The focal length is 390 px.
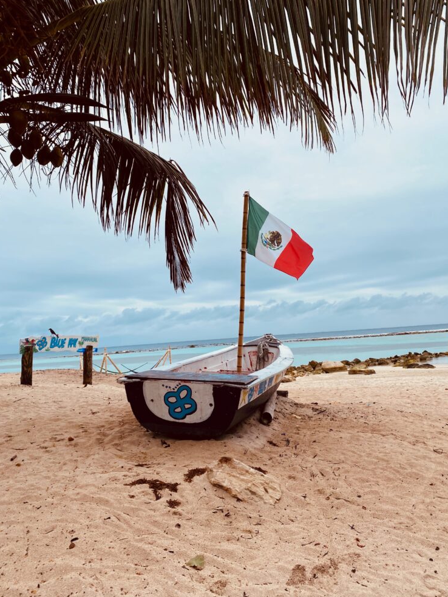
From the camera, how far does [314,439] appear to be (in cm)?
460

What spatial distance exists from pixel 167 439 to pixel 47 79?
11.7 ft

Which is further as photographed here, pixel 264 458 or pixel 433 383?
pixel 433 383

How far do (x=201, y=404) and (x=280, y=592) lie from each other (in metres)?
1.92

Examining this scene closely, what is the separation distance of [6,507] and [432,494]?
3.45 metres

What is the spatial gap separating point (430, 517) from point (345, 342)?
46.1 metres

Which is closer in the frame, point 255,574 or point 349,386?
point 255,574

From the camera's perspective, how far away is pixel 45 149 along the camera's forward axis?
3324 millimetres

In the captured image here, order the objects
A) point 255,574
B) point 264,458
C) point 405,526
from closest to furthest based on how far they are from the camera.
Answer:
point 255,574, point 405,526, point 264,458

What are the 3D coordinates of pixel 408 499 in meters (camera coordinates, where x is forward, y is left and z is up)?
(3.34, -1.56, -1.71)

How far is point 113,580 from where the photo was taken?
2.08 m

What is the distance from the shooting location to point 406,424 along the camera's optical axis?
17.6 feet

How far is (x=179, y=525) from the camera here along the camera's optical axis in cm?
267

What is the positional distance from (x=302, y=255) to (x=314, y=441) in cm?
257

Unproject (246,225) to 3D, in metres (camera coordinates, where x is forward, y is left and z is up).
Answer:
(5.45, -0.32, 1.01)

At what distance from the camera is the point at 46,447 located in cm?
405

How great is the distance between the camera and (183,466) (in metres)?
3.47

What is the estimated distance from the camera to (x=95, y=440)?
428 centimetres

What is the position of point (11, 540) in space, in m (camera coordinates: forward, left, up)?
(2.39, 1.30, -1.48)

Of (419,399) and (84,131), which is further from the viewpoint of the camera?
(419,399)

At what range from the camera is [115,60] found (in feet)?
8.14

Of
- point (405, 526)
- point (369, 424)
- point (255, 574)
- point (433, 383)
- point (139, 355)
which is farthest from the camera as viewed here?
point (139, 355)

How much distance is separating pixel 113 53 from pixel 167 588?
3.00m
